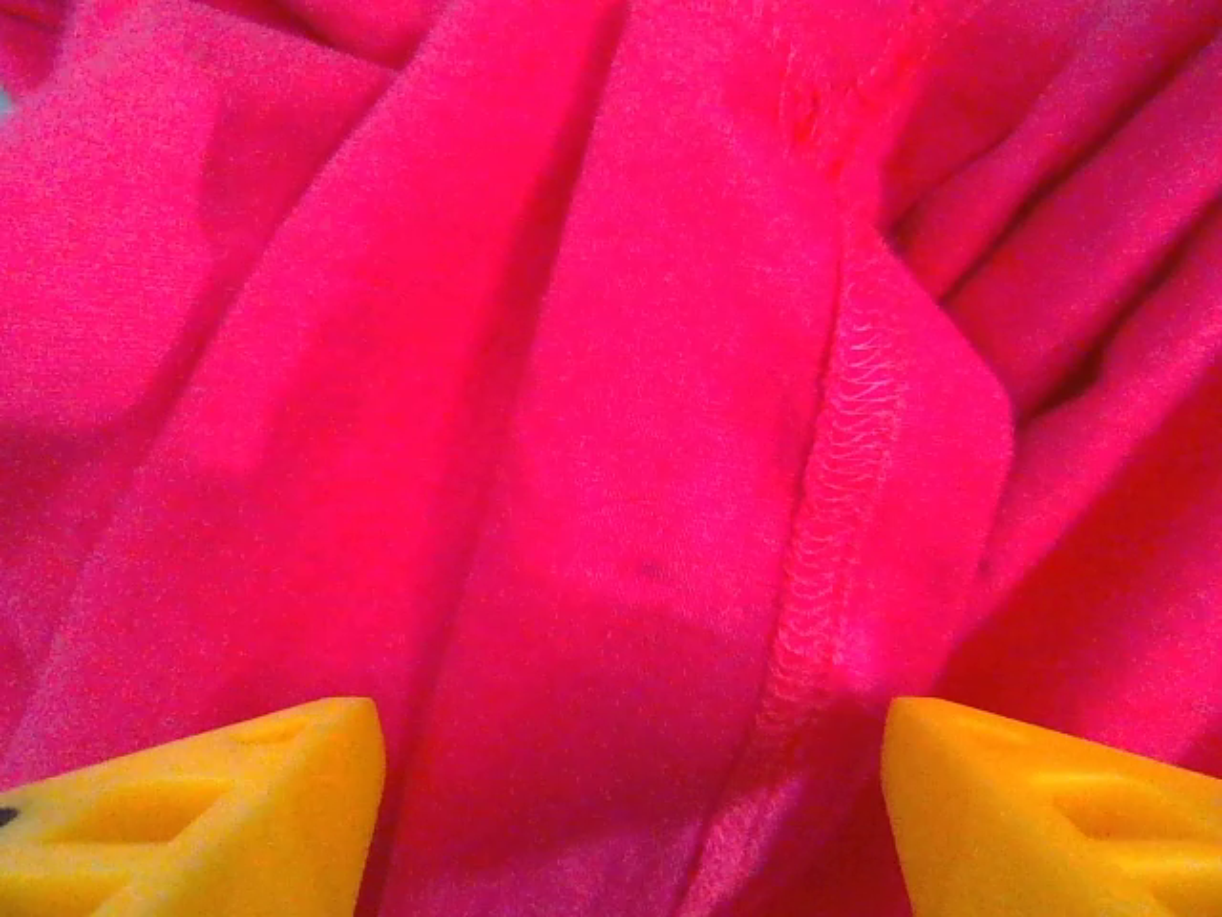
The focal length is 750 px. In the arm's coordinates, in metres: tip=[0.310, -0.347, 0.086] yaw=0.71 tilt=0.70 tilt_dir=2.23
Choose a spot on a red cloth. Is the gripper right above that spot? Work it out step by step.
Red cloth: at (642, 390)
Going straight down, the gripper lands at: (630, 741)
Gap right in the image: about 0.002 m
Gap up in the image: about 0.043 m
Image right, in the arm's axes = (cos(yaw), sin(yaw)) = (cos(0.71), sin(0.71)) = (0.758, 0.652)
Image up, in the arm's axes = (-sin(yaw), cos(yaw)) = (-0.652, 0.758)
Move = gap right * image right + gap up * image up = 0.002 * (0.758, 0.652) + 0.043 * (-0.652, 0.758) = (-0.027, 0.034) m
Target = tip + move = (0.310, -0.347) + (-0.027, 0.034) = (0.283, -0.313) m
Length of the move = sqrt((-0.027)^2 + 0.034^2) = 0.043 m
Lined up (within 0.02 m)? 0.043 >= 0.02, so no
